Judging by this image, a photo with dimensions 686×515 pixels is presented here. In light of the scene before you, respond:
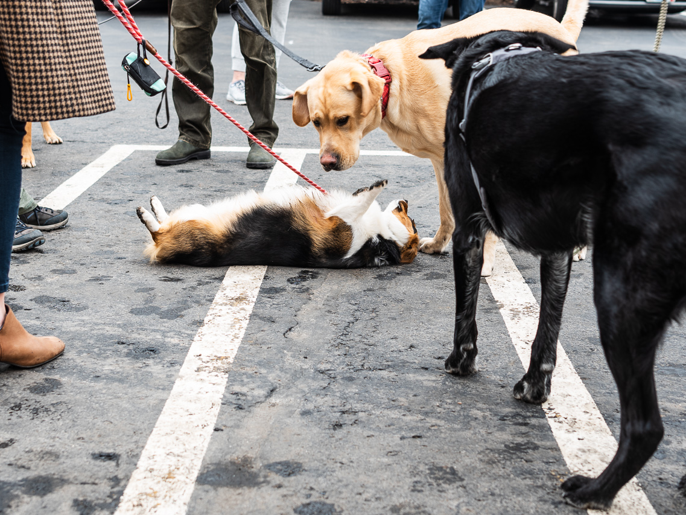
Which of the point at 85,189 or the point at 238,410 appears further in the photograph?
the point at 85,189

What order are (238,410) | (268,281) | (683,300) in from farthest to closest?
(268,281)
(238,410)
(683,300)

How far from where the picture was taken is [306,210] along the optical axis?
3.90m

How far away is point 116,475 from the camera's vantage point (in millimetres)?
2247

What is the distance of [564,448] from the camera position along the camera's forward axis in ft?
8.06

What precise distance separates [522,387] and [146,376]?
1114mm

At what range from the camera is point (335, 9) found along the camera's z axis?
13759 millimetres

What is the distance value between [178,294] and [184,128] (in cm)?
230

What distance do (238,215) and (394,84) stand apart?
34.9 inches

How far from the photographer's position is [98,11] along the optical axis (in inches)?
518

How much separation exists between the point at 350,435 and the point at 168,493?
1.72 ft

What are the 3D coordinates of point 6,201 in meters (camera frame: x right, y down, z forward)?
(-0.97, -0.16, 2.64)

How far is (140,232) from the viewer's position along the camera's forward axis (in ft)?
14.0

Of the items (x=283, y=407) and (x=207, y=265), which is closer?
(x=283, y=407)

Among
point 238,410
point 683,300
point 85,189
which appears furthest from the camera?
point 85,189

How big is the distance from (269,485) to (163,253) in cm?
174

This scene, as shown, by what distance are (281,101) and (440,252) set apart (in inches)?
155

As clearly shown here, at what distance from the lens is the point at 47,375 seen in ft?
9.11

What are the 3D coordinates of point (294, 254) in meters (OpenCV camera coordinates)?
(-0.20, -0.01, 3.83)

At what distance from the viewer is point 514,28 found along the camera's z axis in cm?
387

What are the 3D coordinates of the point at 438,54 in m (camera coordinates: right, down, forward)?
(0.30, -0.64, 2.89)

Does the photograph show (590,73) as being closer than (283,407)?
Yes

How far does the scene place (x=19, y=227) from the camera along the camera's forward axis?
13.2 feet
